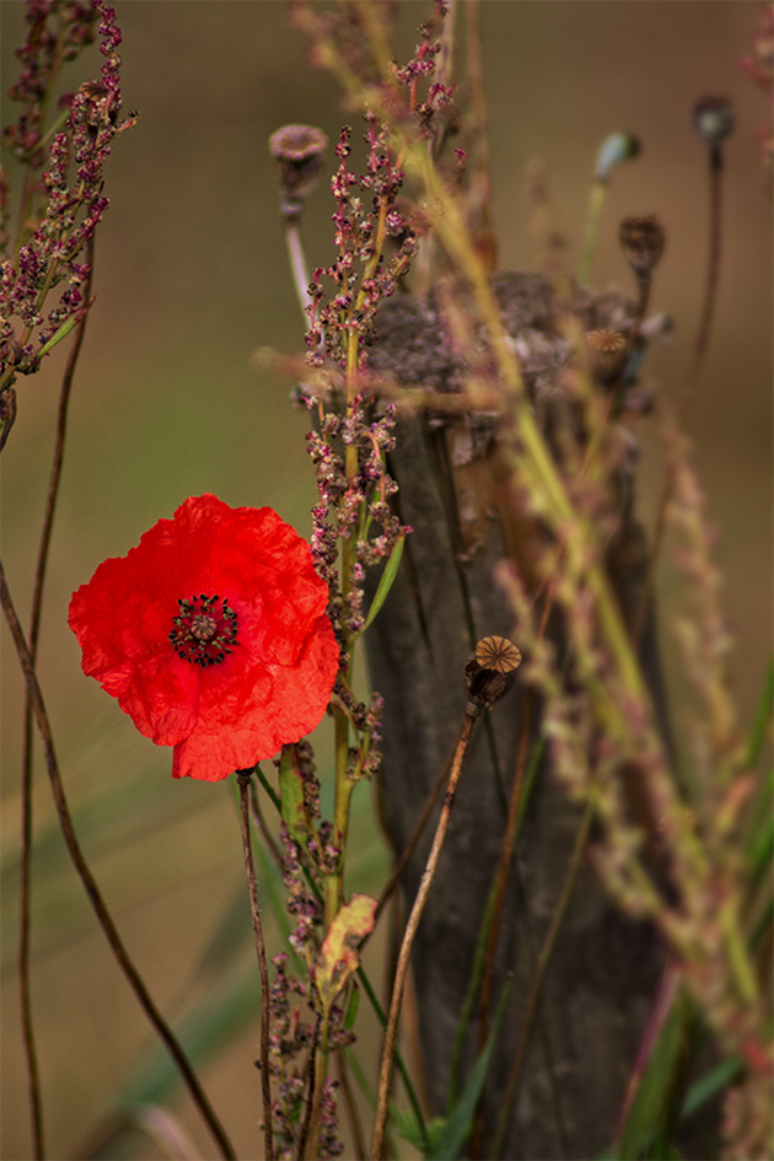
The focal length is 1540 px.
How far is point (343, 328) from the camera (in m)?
0.336
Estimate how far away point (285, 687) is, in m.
0.334
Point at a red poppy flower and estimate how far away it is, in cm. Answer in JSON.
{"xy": [211, 637], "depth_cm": 34.3}
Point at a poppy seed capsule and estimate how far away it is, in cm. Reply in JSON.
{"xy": [296, 161], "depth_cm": 39.5}
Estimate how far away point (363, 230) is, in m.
0.329
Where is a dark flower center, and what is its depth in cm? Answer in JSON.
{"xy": [204, 630], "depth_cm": 34.2}
